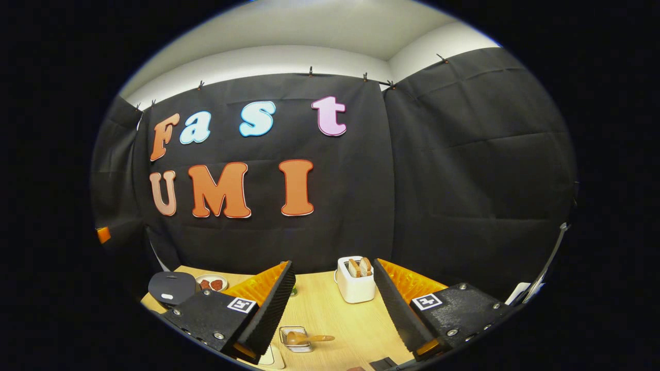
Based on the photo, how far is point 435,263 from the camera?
0.635 meters

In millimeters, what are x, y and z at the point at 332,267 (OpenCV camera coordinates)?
(18, 534, 890)

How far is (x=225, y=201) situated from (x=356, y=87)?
1.130m

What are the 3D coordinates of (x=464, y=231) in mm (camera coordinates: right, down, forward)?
(595, 213, 526)

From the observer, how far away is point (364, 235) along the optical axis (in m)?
0.923

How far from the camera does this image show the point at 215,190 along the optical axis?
72.5cm

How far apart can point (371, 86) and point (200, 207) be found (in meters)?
1.400

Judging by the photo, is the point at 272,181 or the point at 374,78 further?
the point at 374,78

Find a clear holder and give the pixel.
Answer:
(300,349)

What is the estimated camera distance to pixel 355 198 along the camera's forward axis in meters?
0.902

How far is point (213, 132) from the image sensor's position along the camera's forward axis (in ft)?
2.315

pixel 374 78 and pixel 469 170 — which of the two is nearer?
pixel 469 170

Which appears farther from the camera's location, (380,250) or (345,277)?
(380,250)

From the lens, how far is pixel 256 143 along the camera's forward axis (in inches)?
30.37

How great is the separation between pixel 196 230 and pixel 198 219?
0.085 metres

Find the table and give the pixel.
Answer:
[334, 314]

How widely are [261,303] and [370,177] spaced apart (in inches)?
35.47

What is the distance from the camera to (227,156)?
0.736 meters

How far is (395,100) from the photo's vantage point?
0.910 m
